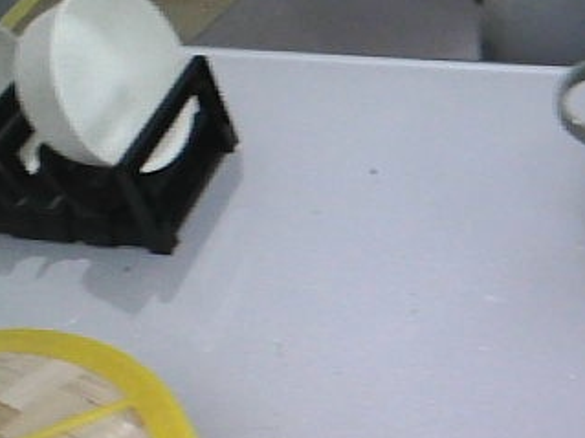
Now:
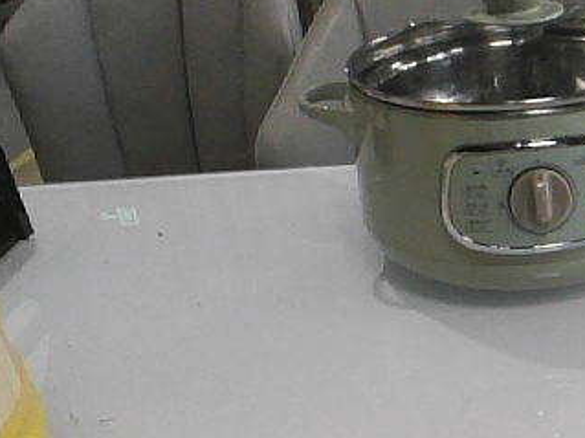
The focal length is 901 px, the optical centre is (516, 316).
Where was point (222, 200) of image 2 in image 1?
[441, 116]
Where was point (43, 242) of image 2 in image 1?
[249, 160]
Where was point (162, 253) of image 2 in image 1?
[375, 204]
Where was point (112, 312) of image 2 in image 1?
[325, 299]
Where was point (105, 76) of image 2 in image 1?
out of view
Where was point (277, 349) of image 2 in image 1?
[499, 405]
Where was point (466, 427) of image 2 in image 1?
out of view
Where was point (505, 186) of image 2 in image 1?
out of view
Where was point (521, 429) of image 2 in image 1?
out of view
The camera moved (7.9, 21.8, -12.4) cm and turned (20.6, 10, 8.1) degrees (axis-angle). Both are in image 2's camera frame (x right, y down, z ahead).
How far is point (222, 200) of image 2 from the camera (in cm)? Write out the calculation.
Match in image 1: (441, 116)
Lens distortion: small
Corrected for the turn = (441, 116) rotated by (-20.6, -10, -8.1) degrees = (274, 467)
Disparity in y = 467 - 200 = 267 px
Pixels from centre = 467 - 316 = 151 px
Depth = (focal length * move down - pixels from centre * move ahead) / disparity = (901 * 21.8 - 151 * (-12.4)) / 267 = (19641.8 - (-1872.4)) / 267 = 21514.2 / 267 = 80.6 cm
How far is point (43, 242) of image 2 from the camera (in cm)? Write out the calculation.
Match in image 1: (249, 160)
Lens distortion: small
Corrected for the turn = (249, 160) rotated by (-20.6, -10, -8.1) degrees = (64, 543)
Disparity in y = 543 - 242 = 301 px
Pixels from centre = 543 - 316 = 227 px
Depth = (focal length * move down - pixels from centre * move ahead) / disparity = (901 * 21.8 - 227 * (-12.4)) / 301 = (19641.8 - (-2814.8)) / 301 = 22456.6 / 301 = 74.6 cm
